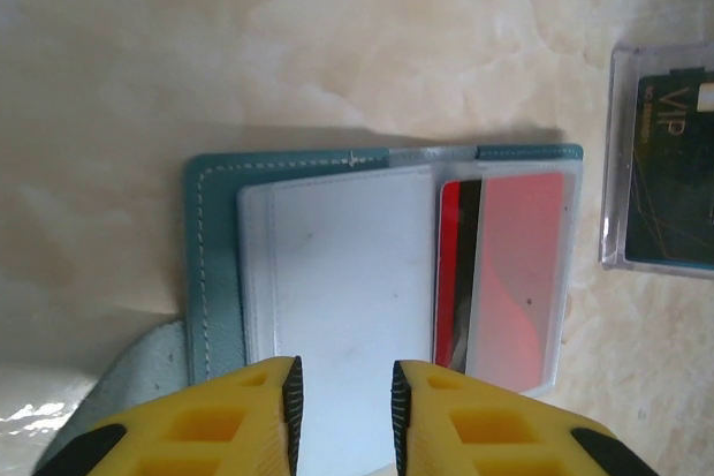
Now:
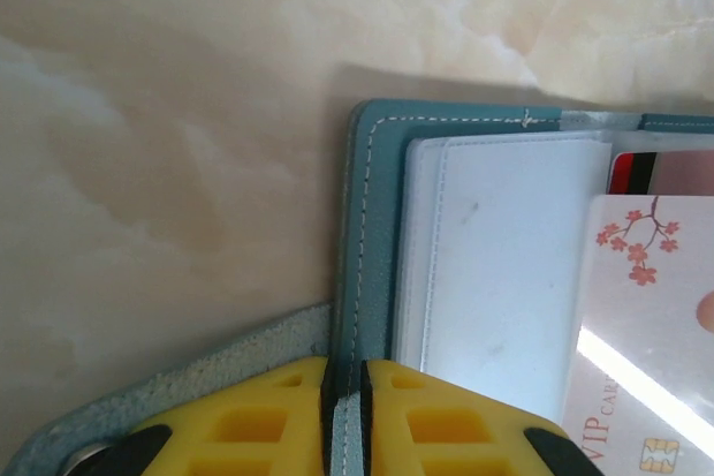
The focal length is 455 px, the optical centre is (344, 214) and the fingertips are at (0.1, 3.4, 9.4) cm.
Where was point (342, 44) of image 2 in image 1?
[163, 112]
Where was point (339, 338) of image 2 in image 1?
[192, 350]
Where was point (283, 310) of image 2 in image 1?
[138, 328]
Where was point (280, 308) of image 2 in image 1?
[134, 327]
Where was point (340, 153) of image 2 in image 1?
[174, 198]
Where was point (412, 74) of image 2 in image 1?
[235, 127]
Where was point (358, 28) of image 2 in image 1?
[176, 97]
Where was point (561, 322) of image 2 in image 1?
[411, 325]
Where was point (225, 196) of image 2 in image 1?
[71, 241]
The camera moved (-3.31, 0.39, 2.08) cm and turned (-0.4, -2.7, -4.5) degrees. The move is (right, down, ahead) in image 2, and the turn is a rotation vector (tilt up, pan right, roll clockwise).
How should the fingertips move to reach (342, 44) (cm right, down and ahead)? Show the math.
Same point in image 1: (163, 112)
Lens distortion: small
With the camera's turn undone = (163, 112) rotated by (0.4, 2.7, 4.5) degrees = (196, 98)
Disparity in x = 196 - 342 = -146 px
Pixels from centre = 196 - 344 = -148 px
Depth = (focal length × move right - pixels from centre × move ahead) / disparity = (455 × (-3.31) - (-148) × 2.08) / (-146) = (-1506.05 - (-307.84)) / (-146) = -1198.21 / (-146) = 8.2 cm
Right of the camera = (x - centre x) × depth / focal length = (342 - 344) × 8.2 / 455 = 0.0 cm
Down from the camera = (y - centre y) × depth / focal length = (44 - 214) × 8.2 / 455 = -3.1 cm
Offset = (right, down, depth) - fingertips = (0.0, -3.1, 8.2) - (0.1, 3.4, 9.4) = (-0.1, -6.5, -1.2) cm
Between the fingers? no
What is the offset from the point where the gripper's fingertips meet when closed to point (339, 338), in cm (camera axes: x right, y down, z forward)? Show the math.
Same point in image 1: (192, 350)
Lens distortion: small
With the camera's turn undone = (192, 350) rotated by (0.4, 2.7, 4.5) degrees = (206, 333)
Disparity in x = 206 - 339 = -133 px
Pixels from centre = 206 - 344 = -138 px
Depth = (focal length × move right - pixels from centre × move ahead) / disparity = (455 × (-3.31) - (-138) × 2.08) / (-133) = (-1506.05 - (-287.04)) / (-133) = -1219.01 / (-133) = 9.2 cm
Right of the camera = (x - centre x) × depth / focal length = (339 - 344) × 9.2 / 455 = -0.1 cm
Down from the camera = (y - centre y) × depth / focal length = (338 - 214) × 9.2 / 455 = 2.5 cm
Offset = (right, down, depth) - fingertips = (-0.1, 2.5, 9.2) - (0.1, 3.4, 9.4) = (-0.2, -0.9, -0.2) cm
Between the fingers? yes
